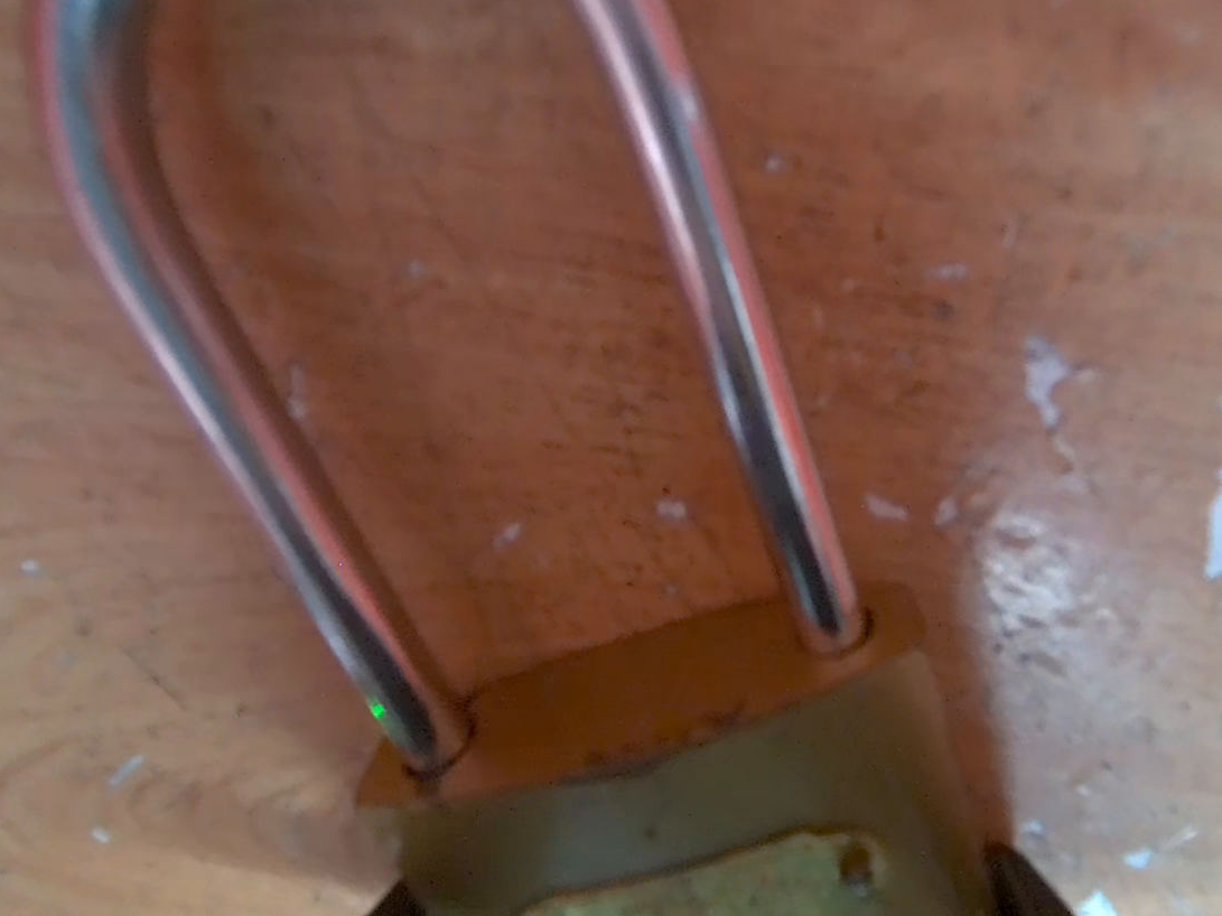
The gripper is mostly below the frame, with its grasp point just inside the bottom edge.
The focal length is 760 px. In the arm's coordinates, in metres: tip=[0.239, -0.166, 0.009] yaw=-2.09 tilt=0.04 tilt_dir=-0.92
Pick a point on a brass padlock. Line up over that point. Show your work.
Brass padlock: pixel (678, 824)
Spot straight below the gripper: (708, 880)
Offset right in the image ~ -0.002 m
Offset up in the image ~ 0.029 m
Image right, in the arm's axes = (cos(yaw), sin(yaw)) = (cos(-2.09), sin(-2.09)) = (-0.496, -0.868)
Image up, in the arm's axes = (-sin(yaw), cos(yaw)) = (0.868, -0.496)
Move = offset right * image right + offset up * image up = -0.002 * (-0.496, -0.868) + 0.029 * (0.868, -0.496) = (0.026, -0.013) m
Target = tip + move = (0.239, -0.166) + (0.026, -0.013) = (0.265, -0.179) m
Length of the move = sqrt(0.026**2 + (-0.013)**2) = 0.029 m
Lined up already (within 0.02 m)? 0.029 >= 0.02, so no
